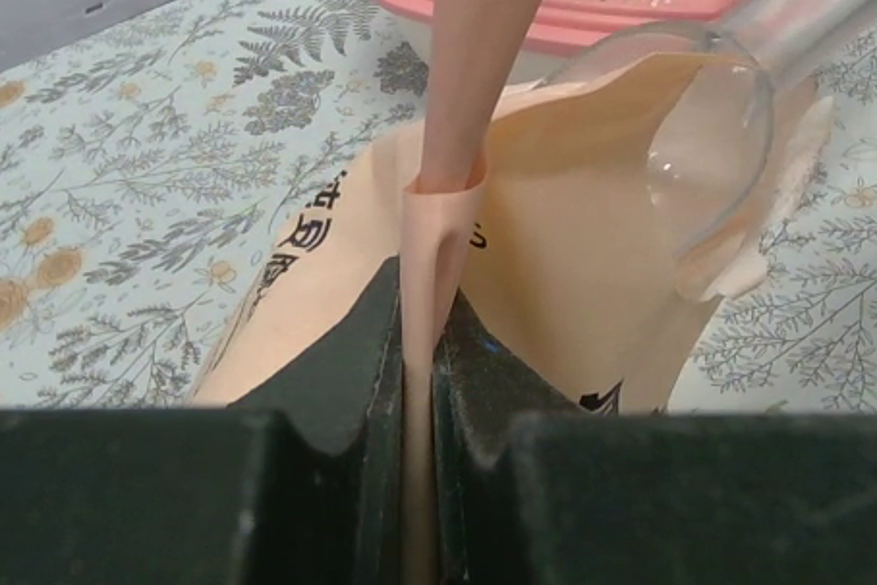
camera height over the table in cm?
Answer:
33.5 centimeters.
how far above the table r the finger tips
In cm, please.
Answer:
21.3 centimeters.
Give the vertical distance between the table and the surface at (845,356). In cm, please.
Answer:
0.0 centimeters.
